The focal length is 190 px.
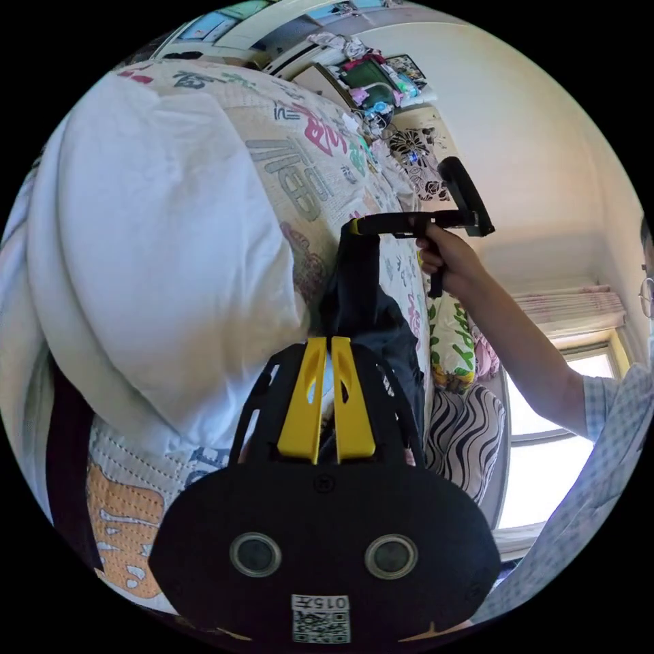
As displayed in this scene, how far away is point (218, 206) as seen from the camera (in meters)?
0.13

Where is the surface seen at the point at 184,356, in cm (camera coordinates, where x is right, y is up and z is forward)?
(-10.1, -1.6, 10.8)

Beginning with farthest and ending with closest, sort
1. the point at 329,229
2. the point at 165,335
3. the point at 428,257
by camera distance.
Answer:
the point at 329,229 > the point at 428,257 > the point at 165,335

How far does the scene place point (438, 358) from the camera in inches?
48.35

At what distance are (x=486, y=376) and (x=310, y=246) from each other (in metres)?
1.94

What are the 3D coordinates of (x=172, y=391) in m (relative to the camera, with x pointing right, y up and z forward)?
(-0.106, -0.038, 0.098)

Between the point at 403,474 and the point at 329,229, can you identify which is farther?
the point at 329,229

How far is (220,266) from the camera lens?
13.4cm

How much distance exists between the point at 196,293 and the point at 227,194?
0.10 meters

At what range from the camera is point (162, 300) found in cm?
9.5

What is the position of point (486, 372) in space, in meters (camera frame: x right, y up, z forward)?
(1.409, -0.358, 1.384)

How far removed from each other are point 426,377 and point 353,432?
44.35 inches

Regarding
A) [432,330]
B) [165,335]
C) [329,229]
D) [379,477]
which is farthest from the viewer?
[432,330]

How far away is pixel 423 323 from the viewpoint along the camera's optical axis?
1.08 m

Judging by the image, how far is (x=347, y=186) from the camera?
45.0cm

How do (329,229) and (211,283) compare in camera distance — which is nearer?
(211,283)

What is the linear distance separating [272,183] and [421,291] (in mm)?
1183

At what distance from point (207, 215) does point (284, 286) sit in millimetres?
105

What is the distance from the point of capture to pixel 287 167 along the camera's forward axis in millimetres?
261

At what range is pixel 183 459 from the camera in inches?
4.84

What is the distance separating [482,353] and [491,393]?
1.152 ft

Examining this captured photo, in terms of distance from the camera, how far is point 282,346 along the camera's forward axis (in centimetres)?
19.0

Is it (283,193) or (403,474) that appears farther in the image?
(283,193)
